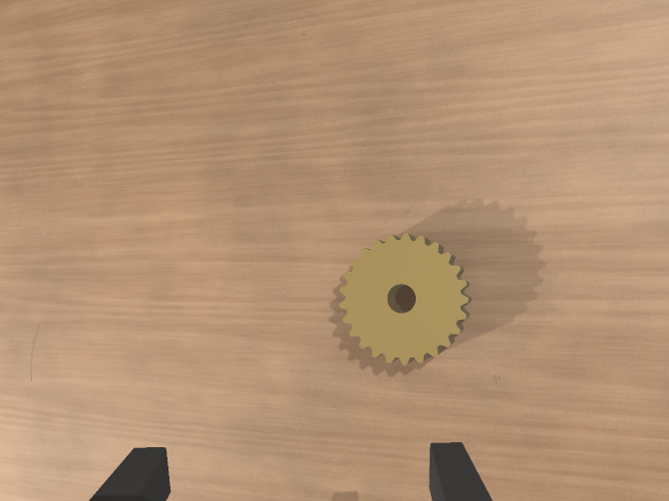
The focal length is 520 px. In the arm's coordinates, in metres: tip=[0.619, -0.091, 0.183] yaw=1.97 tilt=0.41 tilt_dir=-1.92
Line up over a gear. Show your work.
Gear: at (383, 309)
Spot straight below the gripper: (386, 396)
Offset right in the picture ≈ 0.003 m
Offset up in the picture ≈ 0.035 m
Picture right, in the arm's axes = (cos(yaw), sin(yaw)) = (cos(1.97), sin(1.97)) = (-0.389, 0.921)
Picture up, in the arm's axes = (-sin(yaw), cos(yaw)) = (-0.921, -0.389)
Move = offset right × picture right + offset up × picture up = 0.003 × (-0.389, 0.921) + 0.035 × (-0.921, -0.389) = (-0.033, -0.011) m
Goal = tip + move = (0.619, -0.091) + (-0.033, -0.011) = (0.586, -0.102) m
Distance to move = √((-0.033)² + (-0.011)²) = 0.035 m
Lined up before the move (within 0.02 m)? 0.035 ≥ 0.02, so no
